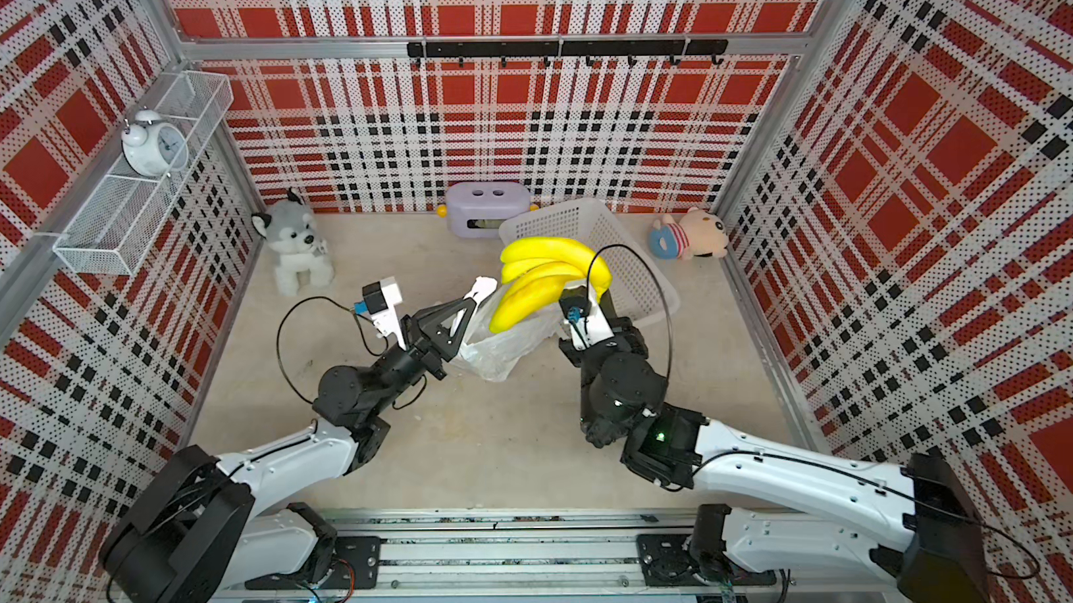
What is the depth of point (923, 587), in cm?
43.1
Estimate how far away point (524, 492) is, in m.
0.828
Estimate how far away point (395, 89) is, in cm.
100.6
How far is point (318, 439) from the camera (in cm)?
57.7
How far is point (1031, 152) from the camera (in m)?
0.576
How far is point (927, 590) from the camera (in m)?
0.430
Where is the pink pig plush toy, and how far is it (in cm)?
(699, 233), 110.5 cm
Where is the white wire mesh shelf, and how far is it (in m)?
(115, 225), 0.707 m
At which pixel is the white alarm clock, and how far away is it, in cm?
(154, 147), 70.7 cm
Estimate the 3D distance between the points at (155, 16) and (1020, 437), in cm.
141.2
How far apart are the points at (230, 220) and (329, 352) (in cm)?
42.1
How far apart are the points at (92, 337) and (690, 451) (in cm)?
83.2
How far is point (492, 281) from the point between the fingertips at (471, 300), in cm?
3.9
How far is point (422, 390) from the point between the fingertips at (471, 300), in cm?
15.1
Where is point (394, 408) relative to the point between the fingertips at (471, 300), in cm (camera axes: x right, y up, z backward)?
-11.1, -15.8, -4.1
